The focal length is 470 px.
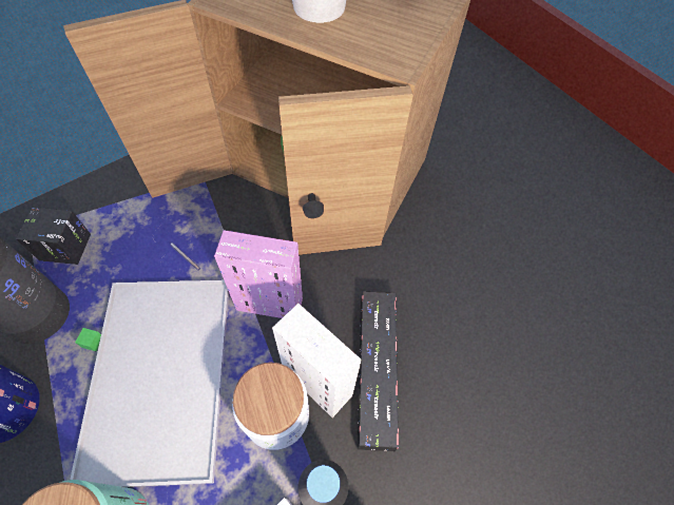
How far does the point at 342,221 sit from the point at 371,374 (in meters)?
0.214

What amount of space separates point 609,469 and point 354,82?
62.7cm

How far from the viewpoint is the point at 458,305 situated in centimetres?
69.7

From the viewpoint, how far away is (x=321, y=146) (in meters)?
0.524

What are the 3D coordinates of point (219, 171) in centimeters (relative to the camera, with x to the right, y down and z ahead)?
(-19.7, -13.7, 78.7)

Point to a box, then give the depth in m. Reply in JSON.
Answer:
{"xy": [378, 373], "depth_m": 0.605}

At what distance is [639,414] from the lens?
0.625 m

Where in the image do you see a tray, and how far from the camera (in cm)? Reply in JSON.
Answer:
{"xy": [155, 386], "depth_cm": 62.3}

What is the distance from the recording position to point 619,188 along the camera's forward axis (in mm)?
816

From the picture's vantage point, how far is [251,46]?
2.260 ft

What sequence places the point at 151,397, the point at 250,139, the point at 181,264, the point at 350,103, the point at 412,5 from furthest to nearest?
the point at 250,139, the point at 181,264, the point at 151,397, the point at 412,5, the point at 350,103

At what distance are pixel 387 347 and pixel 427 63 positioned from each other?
1.154 feet

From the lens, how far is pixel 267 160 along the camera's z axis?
815 mm

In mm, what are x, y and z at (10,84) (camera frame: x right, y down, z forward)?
(-1501, -770, 2149)

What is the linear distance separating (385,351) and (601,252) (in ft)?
1.329

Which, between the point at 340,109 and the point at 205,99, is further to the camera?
the point at 205,99

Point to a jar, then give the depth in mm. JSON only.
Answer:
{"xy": [271, 405], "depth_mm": 514}

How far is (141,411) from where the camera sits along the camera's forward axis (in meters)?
0.606

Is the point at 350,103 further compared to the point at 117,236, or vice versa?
the point at 117,236

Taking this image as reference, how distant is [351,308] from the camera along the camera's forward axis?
69.0 cm
